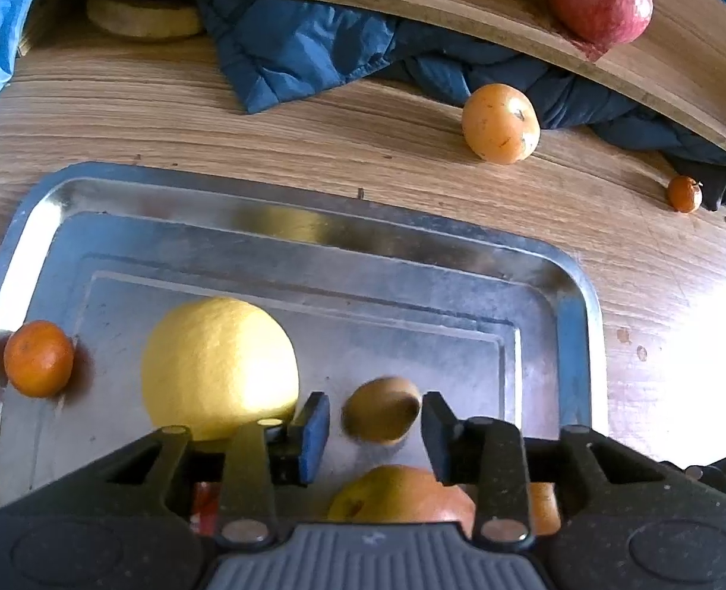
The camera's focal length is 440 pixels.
Give me the depth of the steel tray seen at (309, 199). Reply in plain English. Don't guess: give "N/A" if it isn't shown.
=> Maybe 197 mm.
Point to an orange fruit. Don't guess: give "N/A" if it isn't shown.
=> (500, 129)
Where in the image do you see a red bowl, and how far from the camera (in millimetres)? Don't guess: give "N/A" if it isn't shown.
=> N/A
What is the distance between the camera and point (530, 170)? Reply in plain English.
=> Approximately 251 mm.
What distance is point (467, 251) from the camera at? Reply in plain English.
=> The camera is 207 mm from point (467, 251).
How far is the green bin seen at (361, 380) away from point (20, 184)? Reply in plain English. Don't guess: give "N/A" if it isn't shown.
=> N/A
What distance is the mandarin seen at (37, 357) from the camera at? Reply in plain English. Don't guess: give "N/A" if it isn't shown.
=> That's 140 mm.
